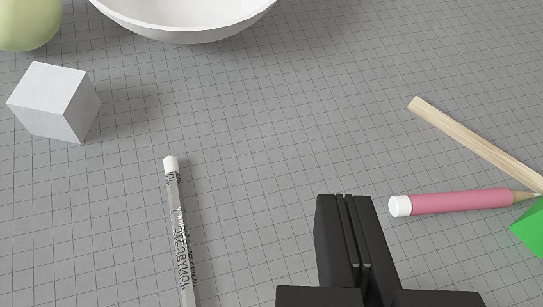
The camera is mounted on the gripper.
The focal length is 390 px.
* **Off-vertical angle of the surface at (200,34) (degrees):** 24
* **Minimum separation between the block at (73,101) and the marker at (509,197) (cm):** 17
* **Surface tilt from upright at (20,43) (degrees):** 16
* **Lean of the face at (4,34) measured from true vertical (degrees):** 2
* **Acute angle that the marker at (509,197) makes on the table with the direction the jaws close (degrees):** 9
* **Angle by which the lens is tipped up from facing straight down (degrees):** 30
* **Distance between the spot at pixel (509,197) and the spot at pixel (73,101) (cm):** 23
